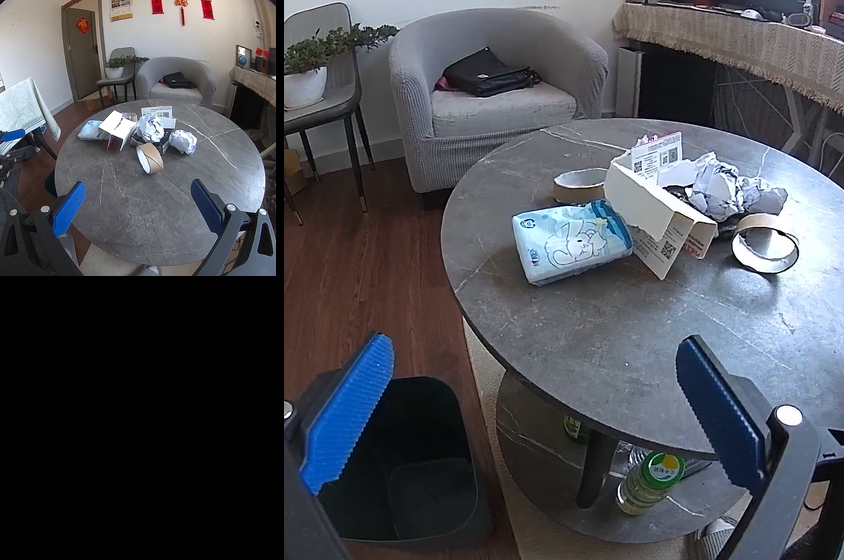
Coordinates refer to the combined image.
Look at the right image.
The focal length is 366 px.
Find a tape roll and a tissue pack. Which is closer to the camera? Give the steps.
Tape roll: pixel (765, 249), depth ≈ 26.5 cm
Tissue pack: pixel (572, 245), depth ≈ 23.9 cm
Depths: 23.9 < 26.5
Answer: tissue pack
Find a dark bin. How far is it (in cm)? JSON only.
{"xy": [415, 463], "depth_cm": 57.0}
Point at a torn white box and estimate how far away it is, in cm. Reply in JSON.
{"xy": [659, 214], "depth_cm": 22.8}
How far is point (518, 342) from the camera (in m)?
0.208
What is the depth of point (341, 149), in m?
1.593
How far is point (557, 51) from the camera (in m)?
1.203
